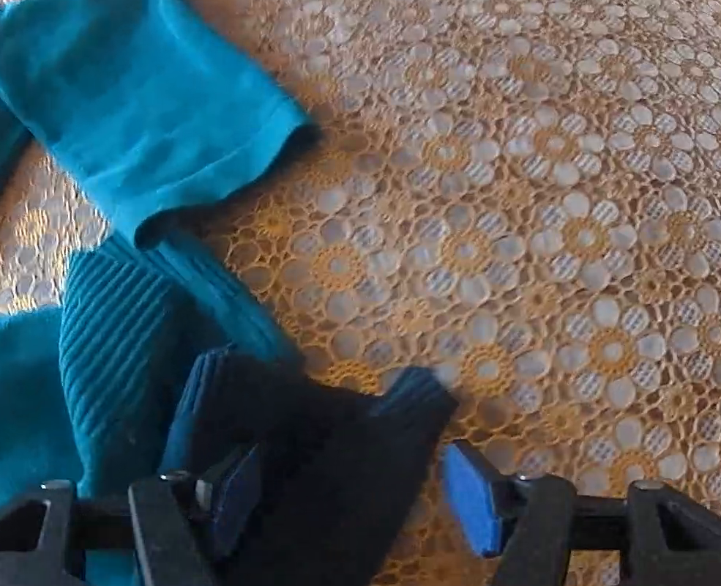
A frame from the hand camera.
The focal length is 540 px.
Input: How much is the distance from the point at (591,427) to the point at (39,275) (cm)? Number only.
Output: 23.3
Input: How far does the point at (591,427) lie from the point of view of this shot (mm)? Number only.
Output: 172
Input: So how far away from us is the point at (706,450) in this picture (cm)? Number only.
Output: 16.4
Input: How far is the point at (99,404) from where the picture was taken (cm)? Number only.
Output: 14.5
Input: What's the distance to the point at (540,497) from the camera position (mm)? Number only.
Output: 77
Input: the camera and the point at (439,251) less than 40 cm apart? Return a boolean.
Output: true
